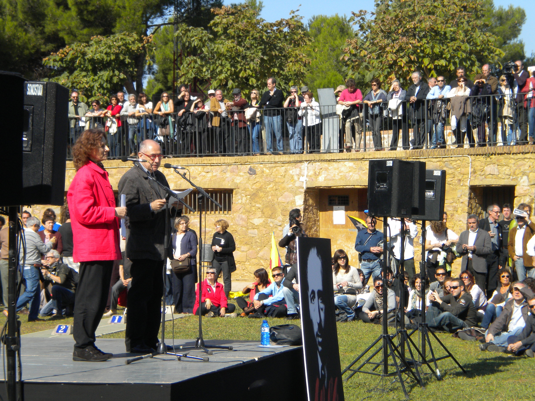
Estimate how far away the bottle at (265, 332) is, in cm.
1340.0
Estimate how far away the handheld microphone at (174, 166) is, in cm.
1240.0
